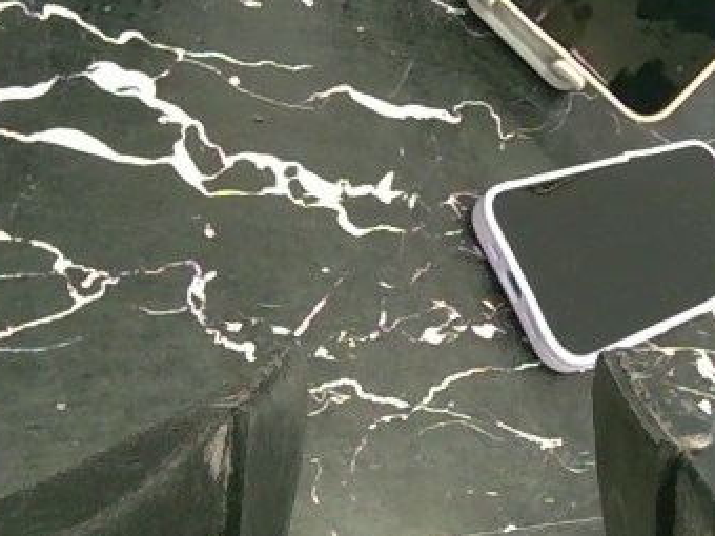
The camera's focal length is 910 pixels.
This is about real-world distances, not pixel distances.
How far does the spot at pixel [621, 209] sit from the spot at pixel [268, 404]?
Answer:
27.6 cm
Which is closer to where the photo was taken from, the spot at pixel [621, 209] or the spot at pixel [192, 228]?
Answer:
the spot at pixel [192, 228]
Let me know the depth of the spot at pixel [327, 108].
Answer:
33.9 cm
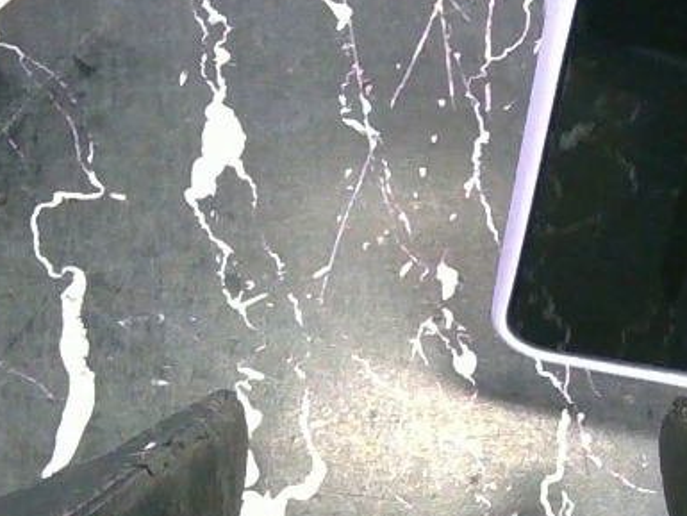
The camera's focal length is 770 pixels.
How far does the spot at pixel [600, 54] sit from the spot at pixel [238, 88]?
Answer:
12.4 cm
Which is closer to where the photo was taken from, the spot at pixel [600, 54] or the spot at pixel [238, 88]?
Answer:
the spot at pixel [600, 54]
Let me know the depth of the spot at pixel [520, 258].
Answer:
14.4 cm
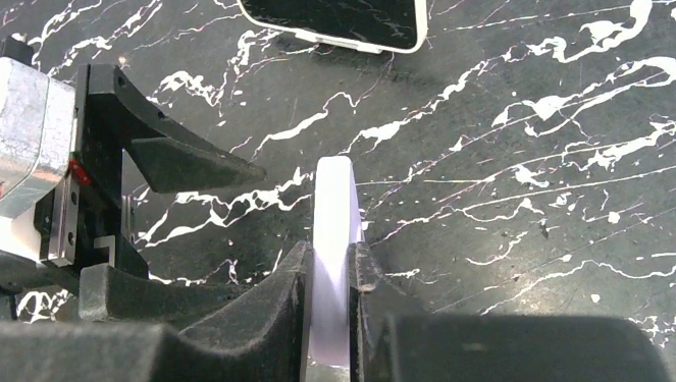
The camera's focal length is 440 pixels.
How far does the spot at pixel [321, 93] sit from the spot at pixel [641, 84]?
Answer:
21.3 cm
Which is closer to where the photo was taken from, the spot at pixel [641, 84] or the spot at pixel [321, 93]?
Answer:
the spot at pixel [641, 84]
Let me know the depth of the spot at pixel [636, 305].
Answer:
23.9 cm
